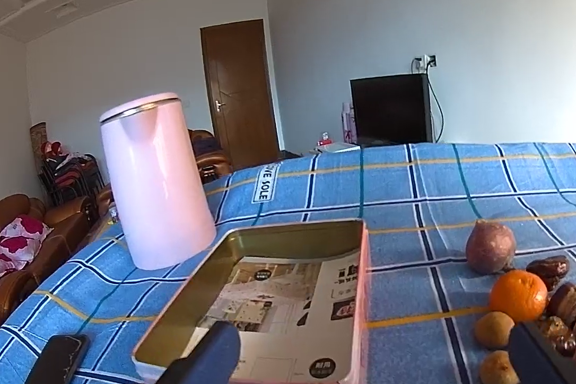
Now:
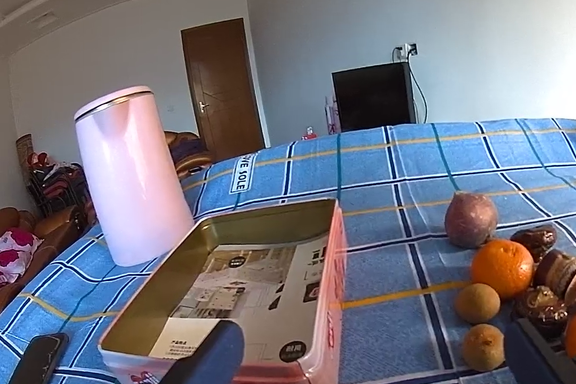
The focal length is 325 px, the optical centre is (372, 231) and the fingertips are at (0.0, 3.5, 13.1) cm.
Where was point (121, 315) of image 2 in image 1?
[154, 324]
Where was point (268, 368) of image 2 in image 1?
out of view
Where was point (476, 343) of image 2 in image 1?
[493, 368]
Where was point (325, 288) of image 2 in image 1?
[359, 311]
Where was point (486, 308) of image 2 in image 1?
[503, 336]
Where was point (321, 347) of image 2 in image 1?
[357, 369]
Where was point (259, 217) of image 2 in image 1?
[286, 232]
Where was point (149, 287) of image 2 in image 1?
[181, 297]
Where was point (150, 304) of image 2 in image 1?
[179, 314]
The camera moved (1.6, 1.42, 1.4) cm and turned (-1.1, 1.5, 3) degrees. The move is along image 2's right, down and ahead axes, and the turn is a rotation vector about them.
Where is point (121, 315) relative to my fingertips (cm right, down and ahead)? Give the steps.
Match in image 1: (154, 324)
Lens distortion: too large to triangulate
Depth by eye ≈ 16.7 cm
Right of the camera ≈ -17.1 cm
Down from the camera ≈ 5.7 cm
Offset = (right, down, depth) - fingertips = (-17.1, 5.7, 16.7) - (0.0, 3.5, 13.1) = (-17.1, 2.2, 3.6) cm
Between the fingers? no
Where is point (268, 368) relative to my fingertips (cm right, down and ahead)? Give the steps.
Match in image 1: out of view, so can't triangulate
Depth by eye ≈ 13.1 cm
Right of the camera ≈ -4.7 cm
Down from the camera ≈ 6.1 cm
Offset = (right, down, depth) - fingertips = (-4.7, 6.1, 13.1) - (0.0, 3.5, 13.1) = (-4.7, 2.6, 0.0) cm
Between the fingers? no
